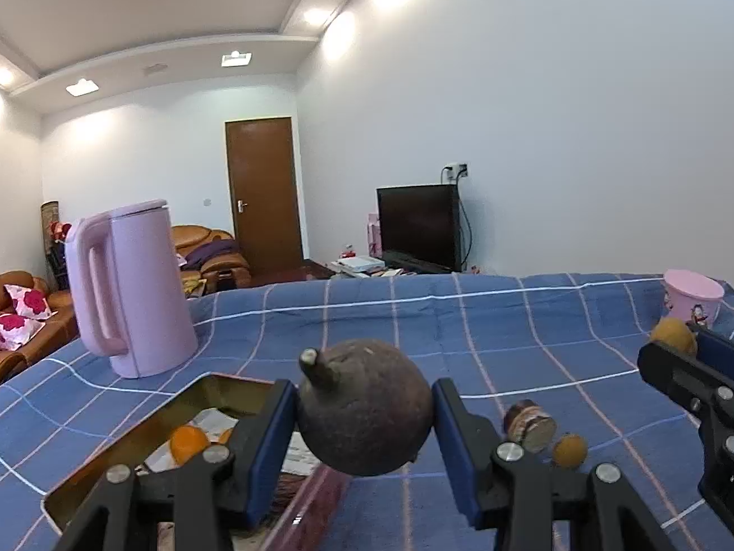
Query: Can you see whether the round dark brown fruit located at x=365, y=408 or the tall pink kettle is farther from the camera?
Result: the tall pink kettle
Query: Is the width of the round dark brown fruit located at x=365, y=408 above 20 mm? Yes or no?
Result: yes
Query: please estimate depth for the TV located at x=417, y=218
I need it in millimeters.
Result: 1868 mm
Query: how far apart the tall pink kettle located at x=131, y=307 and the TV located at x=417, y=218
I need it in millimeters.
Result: 1695 mm
